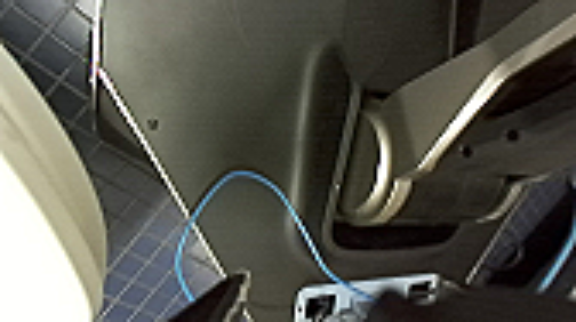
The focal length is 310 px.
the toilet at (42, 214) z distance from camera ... 149 mm
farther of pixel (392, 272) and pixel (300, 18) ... pixel (392, 272)
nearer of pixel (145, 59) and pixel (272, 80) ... pixel (145, 59)
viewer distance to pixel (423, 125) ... 245 mm
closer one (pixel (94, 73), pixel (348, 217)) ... pixel (94, 73)
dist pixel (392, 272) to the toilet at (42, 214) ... 390 mm
